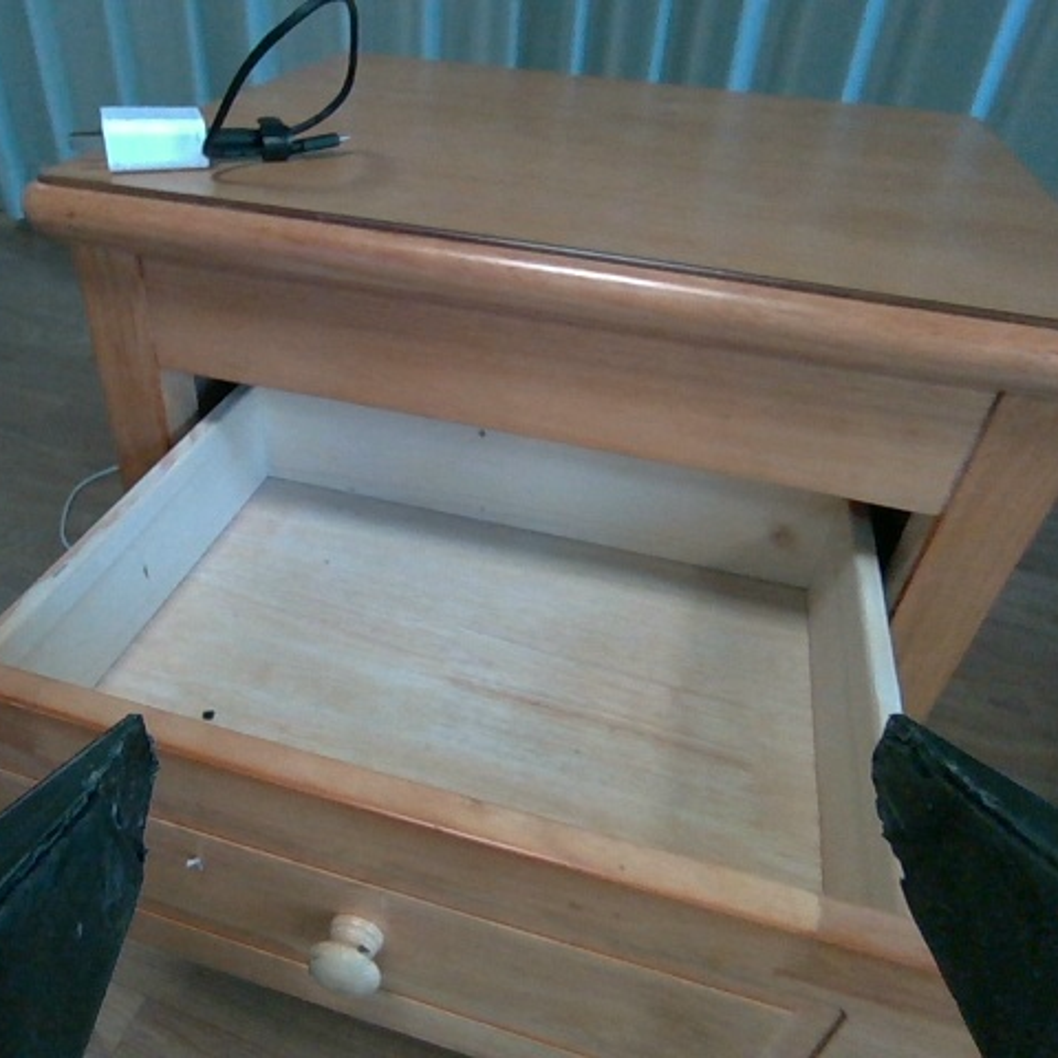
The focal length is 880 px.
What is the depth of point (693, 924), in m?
0.234
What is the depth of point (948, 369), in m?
0.326
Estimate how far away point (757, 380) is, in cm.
35.8
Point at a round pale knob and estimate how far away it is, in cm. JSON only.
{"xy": [340, 964], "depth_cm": 27.0}
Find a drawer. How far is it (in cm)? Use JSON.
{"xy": [545, 704], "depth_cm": 41.7}
